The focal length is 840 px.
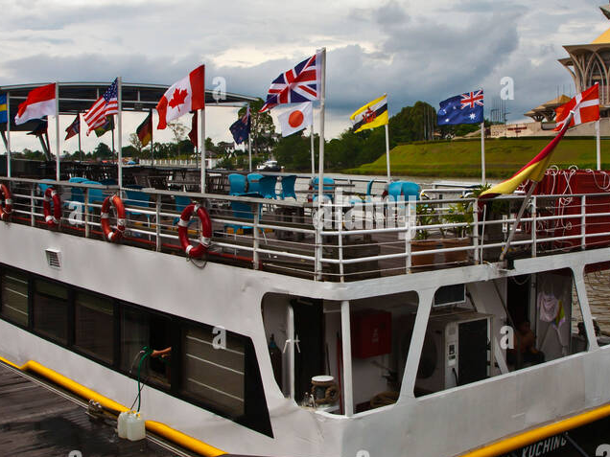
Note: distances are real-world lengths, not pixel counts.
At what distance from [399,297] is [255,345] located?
2047 millimetres

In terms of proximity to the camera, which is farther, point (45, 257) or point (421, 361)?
point (45, 257)

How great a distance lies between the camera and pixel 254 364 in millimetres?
10157

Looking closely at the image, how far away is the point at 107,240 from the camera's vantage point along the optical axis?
42.4ft

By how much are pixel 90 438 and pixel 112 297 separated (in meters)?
2.26

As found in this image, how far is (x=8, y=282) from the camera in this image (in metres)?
17.1

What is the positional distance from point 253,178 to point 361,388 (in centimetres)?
659

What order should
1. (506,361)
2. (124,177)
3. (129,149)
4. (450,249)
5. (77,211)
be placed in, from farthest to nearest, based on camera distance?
1. (129,149)
2. (124,177)
3. (77,211)
4. (506,361)
5. (450,249)

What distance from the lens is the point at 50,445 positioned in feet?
38.1

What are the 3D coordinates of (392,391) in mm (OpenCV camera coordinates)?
(1136, 2107, 10665)

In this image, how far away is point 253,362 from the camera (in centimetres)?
1016

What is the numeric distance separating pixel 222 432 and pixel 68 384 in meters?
4.75

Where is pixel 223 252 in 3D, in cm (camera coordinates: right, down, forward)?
(-104, 32, 1093)

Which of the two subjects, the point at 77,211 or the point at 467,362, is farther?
the point at 77,211

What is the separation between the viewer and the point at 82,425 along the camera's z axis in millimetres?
12489

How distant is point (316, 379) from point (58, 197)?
686cm

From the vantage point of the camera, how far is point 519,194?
1079cm

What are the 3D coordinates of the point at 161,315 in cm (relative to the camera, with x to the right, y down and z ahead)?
(-202, 124, 1199)

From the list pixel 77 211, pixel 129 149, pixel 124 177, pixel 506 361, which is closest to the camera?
pixel 506 361

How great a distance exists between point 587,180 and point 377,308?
3.99 metres

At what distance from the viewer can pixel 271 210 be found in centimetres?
1362

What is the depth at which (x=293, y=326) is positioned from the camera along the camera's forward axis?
993 centimetres

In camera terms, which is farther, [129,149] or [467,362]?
[129,149]
